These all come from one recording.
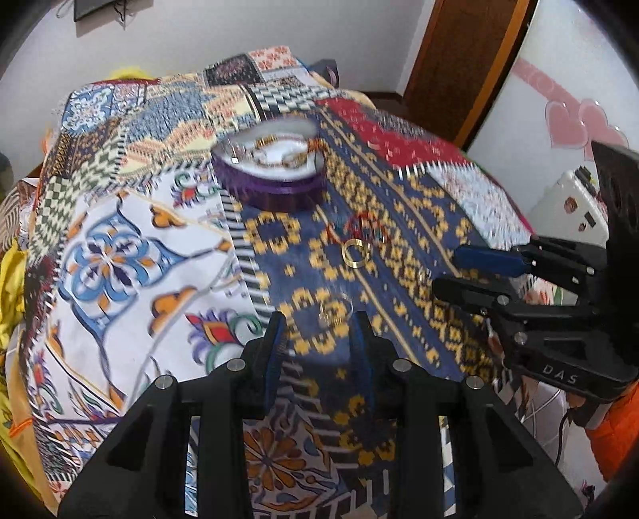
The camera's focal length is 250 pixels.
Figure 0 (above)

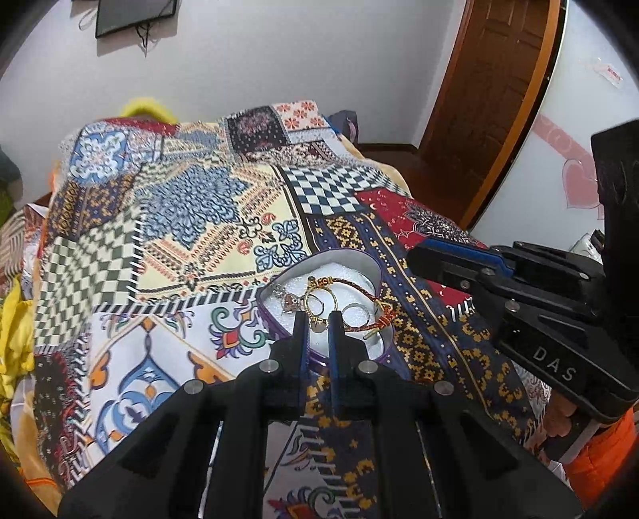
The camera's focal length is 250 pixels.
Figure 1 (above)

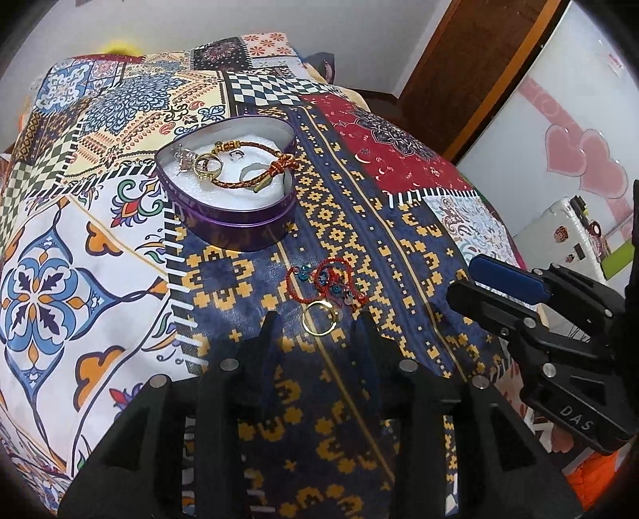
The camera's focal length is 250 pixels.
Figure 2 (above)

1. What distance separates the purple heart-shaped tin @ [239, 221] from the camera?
117 millimetres
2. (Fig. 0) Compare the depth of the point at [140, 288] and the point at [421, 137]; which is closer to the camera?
the point at [140, 288]
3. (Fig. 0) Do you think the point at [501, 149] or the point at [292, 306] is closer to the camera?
the point at [292, 306]
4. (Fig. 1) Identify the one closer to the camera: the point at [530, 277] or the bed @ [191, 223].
the point at [530, 277]
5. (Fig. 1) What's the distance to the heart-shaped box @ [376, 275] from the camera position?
188 millimetres
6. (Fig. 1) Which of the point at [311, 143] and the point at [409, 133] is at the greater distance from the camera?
the point at [409, 133]
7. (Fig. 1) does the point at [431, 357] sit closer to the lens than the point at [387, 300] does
yes
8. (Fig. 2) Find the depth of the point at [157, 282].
114 millimetres
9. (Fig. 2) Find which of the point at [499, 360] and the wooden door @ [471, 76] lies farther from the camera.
the wooden door @ [471, 76]
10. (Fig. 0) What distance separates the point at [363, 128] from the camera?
253 millimetres
